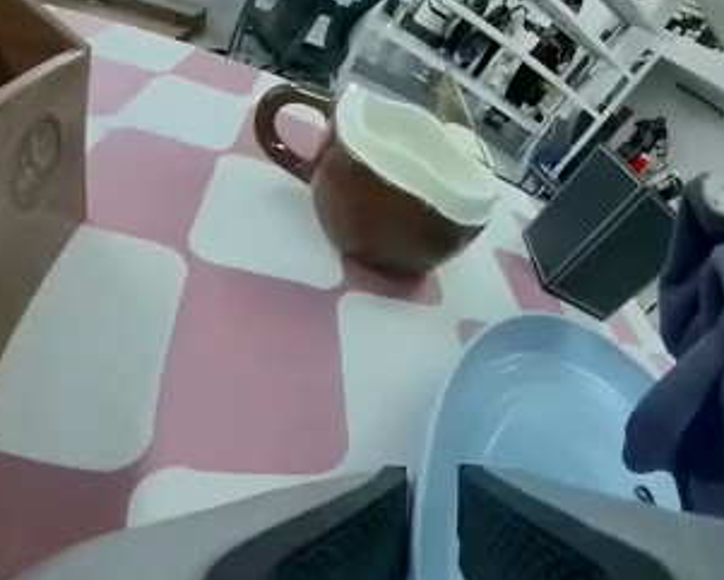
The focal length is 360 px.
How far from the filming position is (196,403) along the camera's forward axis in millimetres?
117

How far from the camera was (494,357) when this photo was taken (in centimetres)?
15.6

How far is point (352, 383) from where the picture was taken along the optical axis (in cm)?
14.7

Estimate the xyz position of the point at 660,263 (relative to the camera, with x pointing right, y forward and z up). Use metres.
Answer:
(0.246, 0.240, 0.023)

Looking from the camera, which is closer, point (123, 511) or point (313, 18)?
point (123, 511)

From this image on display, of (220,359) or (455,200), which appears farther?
(455,200)

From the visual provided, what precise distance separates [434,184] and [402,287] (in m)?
0.07

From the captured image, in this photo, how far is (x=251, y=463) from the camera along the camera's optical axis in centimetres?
11.1

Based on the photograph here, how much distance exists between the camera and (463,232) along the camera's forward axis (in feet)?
0.56

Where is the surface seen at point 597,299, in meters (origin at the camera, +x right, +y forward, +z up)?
(0.206, 0.277, -0.009)

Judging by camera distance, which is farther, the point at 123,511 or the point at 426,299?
the point at 426,299

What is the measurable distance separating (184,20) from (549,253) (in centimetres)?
286.3

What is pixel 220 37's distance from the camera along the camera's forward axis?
2.35m

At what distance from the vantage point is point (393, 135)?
0.671 feet

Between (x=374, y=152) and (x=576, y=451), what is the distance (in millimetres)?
172

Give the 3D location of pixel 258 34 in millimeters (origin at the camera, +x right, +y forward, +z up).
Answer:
(-554, 1606, 1252)

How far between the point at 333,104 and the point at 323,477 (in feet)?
0.54

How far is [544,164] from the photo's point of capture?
2453mm

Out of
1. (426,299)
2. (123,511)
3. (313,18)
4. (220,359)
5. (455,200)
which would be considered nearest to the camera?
(123,511)

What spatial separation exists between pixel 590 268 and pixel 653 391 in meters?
0.16

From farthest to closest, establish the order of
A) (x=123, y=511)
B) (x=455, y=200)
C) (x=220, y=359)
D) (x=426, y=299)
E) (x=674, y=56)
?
(x=674, y=56), (x=426, y=299), (x=455, y=200), (x=220, y=359), (x=123, y=511)

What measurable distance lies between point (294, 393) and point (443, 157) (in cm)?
15.9

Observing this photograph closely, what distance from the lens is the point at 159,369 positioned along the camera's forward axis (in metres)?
0.12
